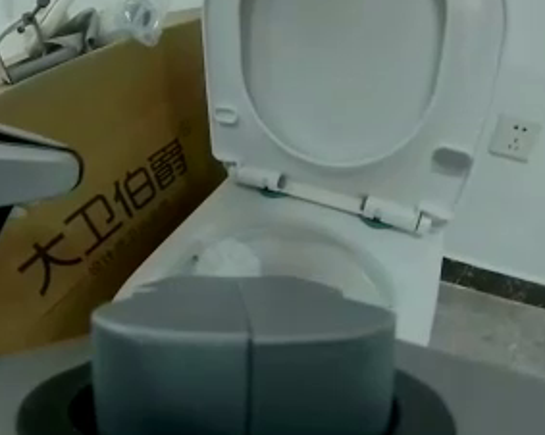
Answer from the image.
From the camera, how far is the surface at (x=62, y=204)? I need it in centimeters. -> Roughly 34.3 centimeters.
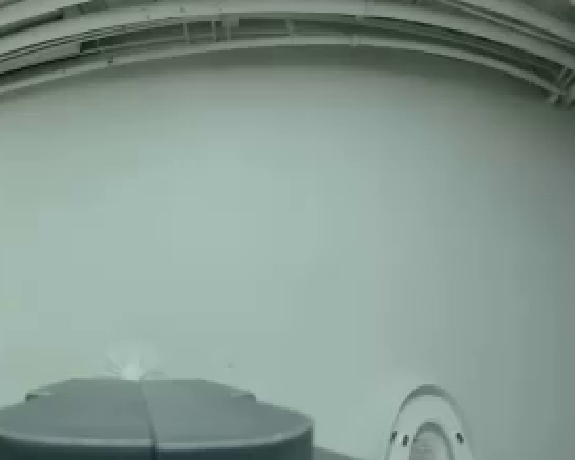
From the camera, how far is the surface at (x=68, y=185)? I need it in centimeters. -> Roughly 122.4 centimeters.
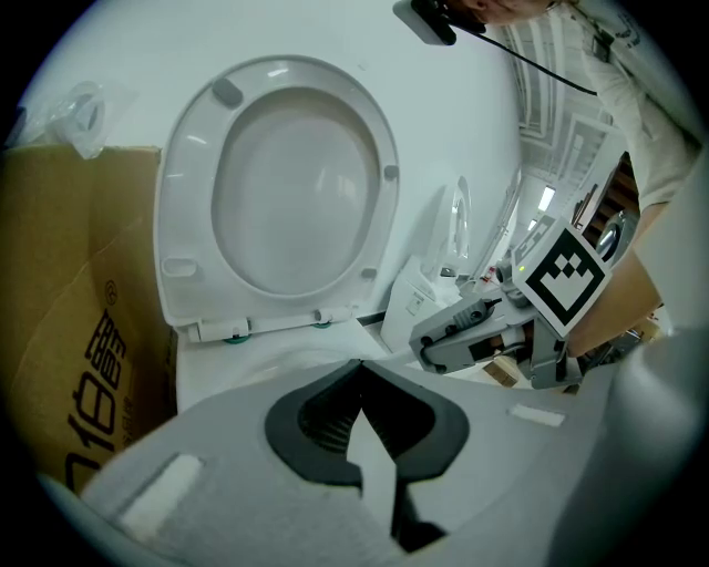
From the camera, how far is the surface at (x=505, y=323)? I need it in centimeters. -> Roughly 11.1 centimeters.
